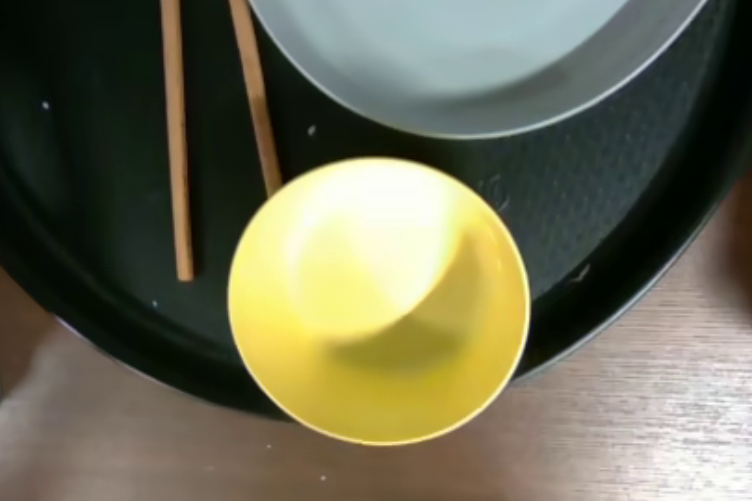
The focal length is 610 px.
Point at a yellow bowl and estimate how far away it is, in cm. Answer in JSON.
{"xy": [379, 297], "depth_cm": 28.2}
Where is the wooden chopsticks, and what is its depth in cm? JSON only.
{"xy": [173, 138], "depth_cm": 26.5}
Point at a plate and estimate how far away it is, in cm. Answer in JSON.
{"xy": [474, 54], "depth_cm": 24.0}
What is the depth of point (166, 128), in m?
0.27
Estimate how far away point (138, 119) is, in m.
0.27
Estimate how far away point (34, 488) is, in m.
0.36
